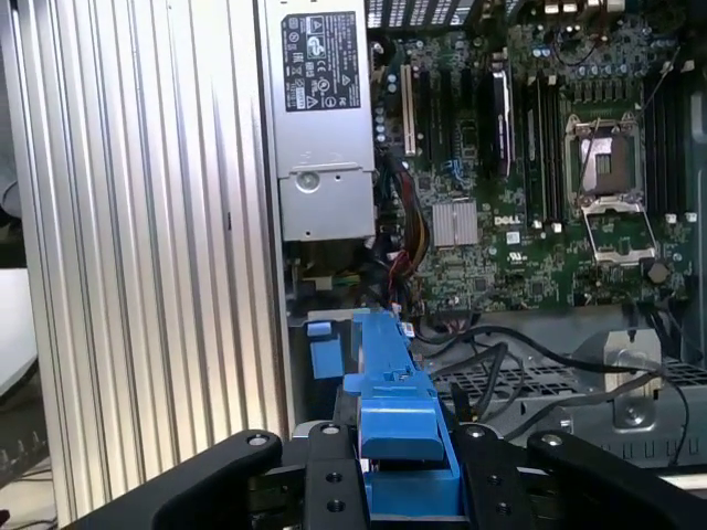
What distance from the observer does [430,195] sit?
44.6cm

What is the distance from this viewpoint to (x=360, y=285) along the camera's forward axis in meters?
0.397

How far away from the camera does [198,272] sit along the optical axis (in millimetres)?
480

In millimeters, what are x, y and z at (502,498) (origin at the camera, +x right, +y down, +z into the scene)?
(28, 43, 82)

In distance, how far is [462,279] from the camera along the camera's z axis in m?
0.453

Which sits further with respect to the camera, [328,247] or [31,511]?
[31,511]

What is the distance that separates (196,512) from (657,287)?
1.669 feet

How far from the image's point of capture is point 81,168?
0.473 meters

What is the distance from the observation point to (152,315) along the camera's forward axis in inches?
18.92

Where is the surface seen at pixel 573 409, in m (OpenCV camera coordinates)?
(0.188, 0.117, 0.369)

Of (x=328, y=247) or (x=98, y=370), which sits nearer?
(x=328, y=247)

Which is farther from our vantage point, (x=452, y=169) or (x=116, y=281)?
(x=116, y=281)

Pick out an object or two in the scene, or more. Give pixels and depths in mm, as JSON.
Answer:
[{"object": "disk", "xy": [398, 424], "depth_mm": 101}]

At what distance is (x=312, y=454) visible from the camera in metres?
0.098

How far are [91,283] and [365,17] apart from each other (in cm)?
39.7

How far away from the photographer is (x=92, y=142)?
1.543ft

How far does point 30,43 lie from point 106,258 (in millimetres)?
244

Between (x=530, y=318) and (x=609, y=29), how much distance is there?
30.4 cm
